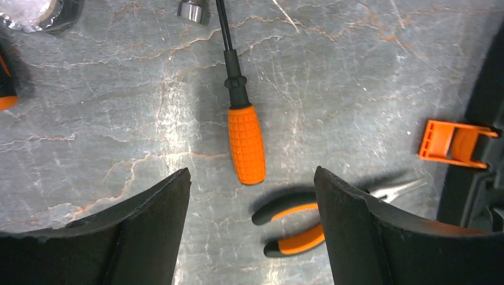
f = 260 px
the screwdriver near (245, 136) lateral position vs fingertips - 0.6 cm to the left
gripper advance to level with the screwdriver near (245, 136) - 4.7 cm
